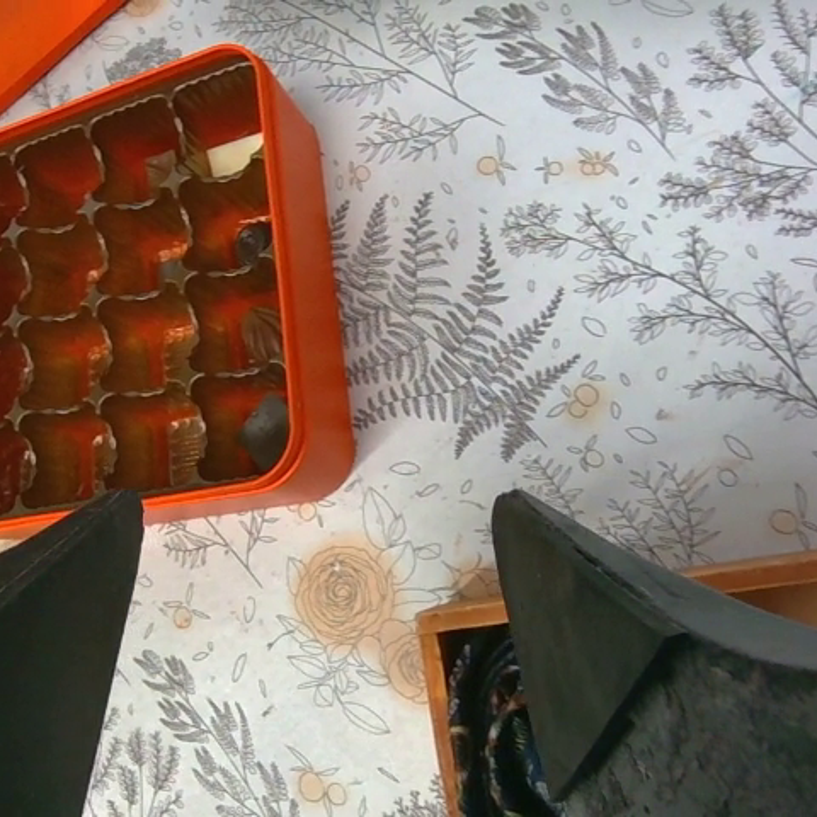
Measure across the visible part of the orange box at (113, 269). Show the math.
Physical span ≈ 17.0 cm
Opposite edges: (93, 94), (137, 476)
Span in pixels = √((137 − 93)² + (476 − 94)²) = 385 px
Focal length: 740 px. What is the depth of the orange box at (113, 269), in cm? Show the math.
Depth = focal length × physical span / span in pixels = 740 × 17.0 / 385 = 32.7 cm
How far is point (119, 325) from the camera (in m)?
0.324
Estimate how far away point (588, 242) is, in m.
0.291
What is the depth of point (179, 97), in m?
0.317
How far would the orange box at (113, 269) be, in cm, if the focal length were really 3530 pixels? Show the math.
Depth = focal length × physical span / span in pixels = 3530 × 17.0 / 385 = 155.9 cm
